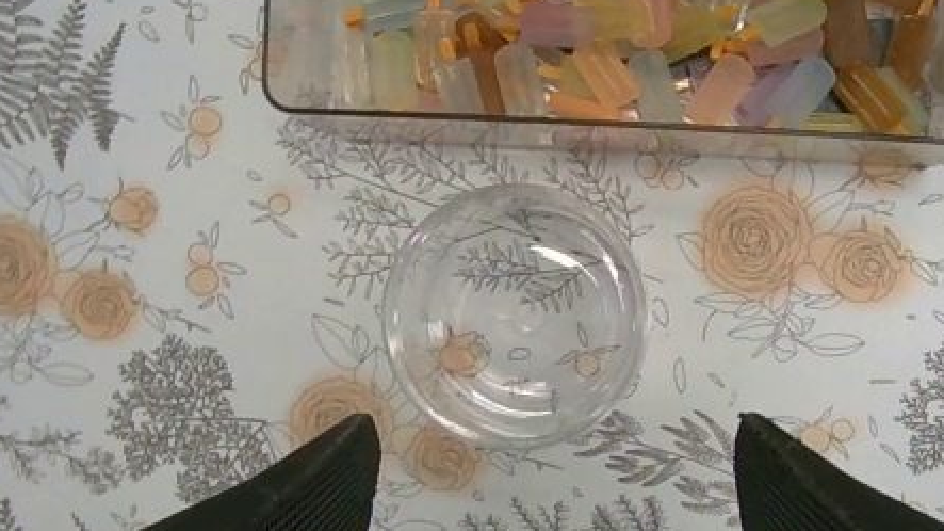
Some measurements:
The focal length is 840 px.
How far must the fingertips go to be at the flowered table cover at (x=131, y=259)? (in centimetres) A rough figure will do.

The flowered table cover at (x=131, y=259) is located 24 centimetres from the end effector's fingertips.

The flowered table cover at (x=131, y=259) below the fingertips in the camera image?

No.

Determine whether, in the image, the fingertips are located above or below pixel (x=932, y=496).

The fingertips appear above pixel (x=932, y=496) in the image.

